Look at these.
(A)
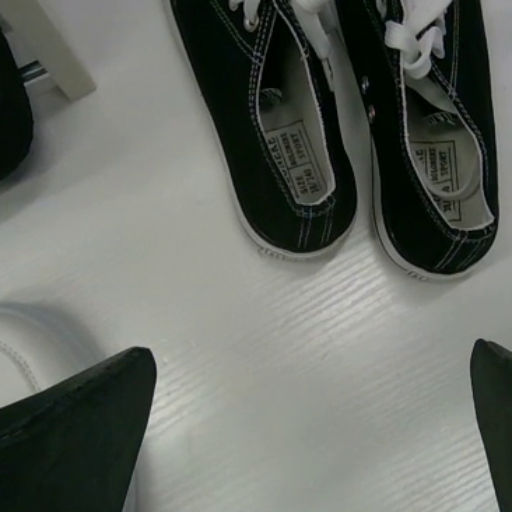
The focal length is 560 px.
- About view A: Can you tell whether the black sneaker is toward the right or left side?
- right
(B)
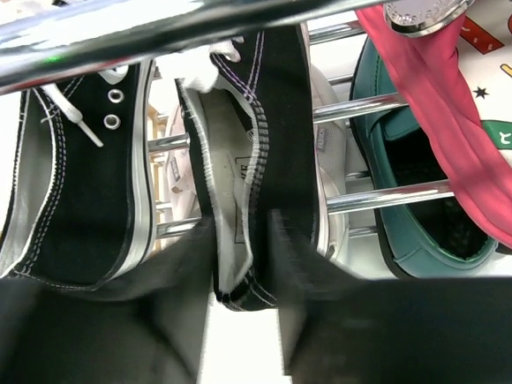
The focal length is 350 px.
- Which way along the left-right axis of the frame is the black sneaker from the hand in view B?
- left
